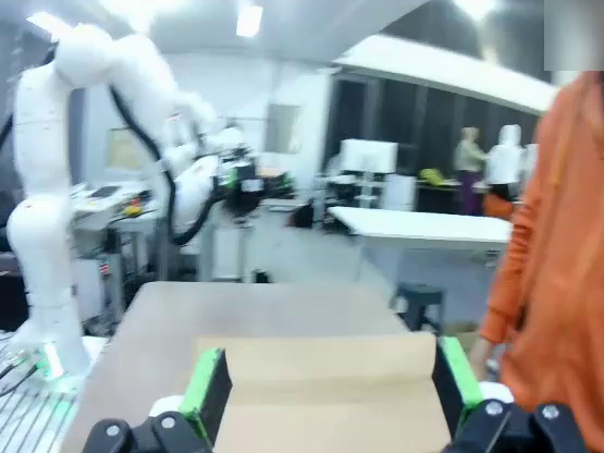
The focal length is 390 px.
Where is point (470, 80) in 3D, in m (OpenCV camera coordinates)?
(2.328, -2.055, 4.904)

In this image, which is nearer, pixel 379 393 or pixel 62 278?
pixel 379 393

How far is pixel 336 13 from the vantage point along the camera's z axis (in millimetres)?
3248

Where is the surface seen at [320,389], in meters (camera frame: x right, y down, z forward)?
(0.020, 0.183, 0.419)

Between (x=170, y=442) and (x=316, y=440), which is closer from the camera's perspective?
(x=170, y=442)

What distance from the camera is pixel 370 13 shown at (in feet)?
10.363

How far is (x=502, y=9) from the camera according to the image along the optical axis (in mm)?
4575

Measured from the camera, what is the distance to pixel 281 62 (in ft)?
16.239

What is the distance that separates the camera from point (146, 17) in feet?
10.930

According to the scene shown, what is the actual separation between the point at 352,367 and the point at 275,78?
5.031 m

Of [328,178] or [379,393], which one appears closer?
[379,393]

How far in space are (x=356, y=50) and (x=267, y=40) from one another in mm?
1294

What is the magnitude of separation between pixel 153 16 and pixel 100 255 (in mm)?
2590

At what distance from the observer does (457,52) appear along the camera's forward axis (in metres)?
4.793

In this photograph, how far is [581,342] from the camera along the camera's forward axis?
423mm

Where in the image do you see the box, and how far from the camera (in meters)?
[324, 405], 0.391 meters

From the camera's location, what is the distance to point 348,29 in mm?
3640

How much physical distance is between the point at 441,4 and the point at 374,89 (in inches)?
61.83
